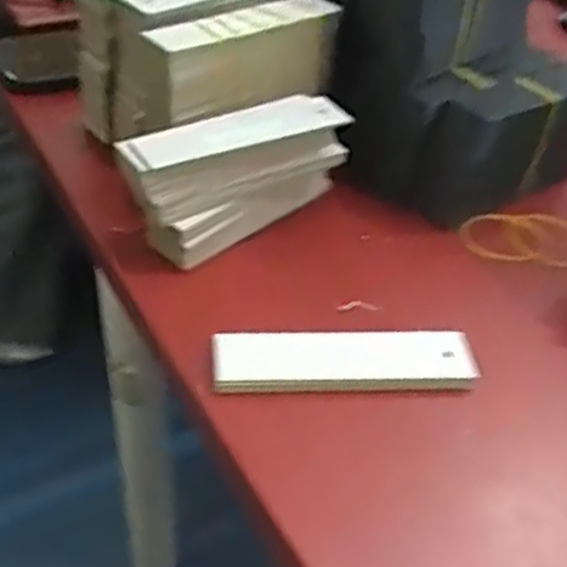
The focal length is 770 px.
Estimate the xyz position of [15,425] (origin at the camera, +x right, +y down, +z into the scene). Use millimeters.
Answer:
(-509, 269, 1437)

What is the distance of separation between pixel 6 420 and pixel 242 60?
3.823ft

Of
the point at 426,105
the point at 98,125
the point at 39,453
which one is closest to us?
the point at 426,105

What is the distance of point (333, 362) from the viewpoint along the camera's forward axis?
376mm

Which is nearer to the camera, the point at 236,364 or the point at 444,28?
the point at 236,364

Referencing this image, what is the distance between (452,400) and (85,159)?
396mm

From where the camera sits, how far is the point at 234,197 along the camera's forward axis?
439 millimetres

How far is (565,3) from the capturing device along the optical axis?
838mm

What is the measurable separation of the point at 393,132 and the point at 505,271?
11.1 centimetres

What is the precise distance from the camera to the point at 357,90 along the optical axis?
1.635 feet

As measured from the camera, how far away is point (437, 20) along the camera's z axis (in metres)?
0.47

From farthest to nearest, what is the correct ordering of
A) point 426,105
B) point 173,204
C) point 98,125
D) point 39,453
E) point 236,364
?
1. point 39,453
2. point 98,125
3. point 426,105
4. point 173,204
5. point 236,364

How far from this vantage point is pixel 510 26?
0.53m

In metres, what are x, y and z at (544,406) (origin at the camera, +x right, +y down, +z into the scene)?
(0.131, 0.062, 0.391)

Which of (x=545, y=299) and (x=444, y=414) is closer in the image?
(x=444, y=414)

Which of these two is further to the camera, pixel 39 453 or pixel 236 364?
pixel 39 453

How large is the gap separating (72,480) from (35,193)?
50.5cm

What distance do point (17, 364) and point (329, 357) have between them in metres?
1.20

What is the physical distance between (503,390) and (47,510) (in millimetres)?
1102

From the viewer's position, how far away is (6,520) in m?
1.29

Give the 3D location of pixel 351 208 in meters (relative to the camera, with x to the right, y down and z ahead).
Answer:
(0.044, -0.048, 0.494)

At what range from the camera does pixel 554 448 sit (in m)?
0.39

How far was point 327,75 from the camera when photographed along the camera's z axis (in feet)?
1.68
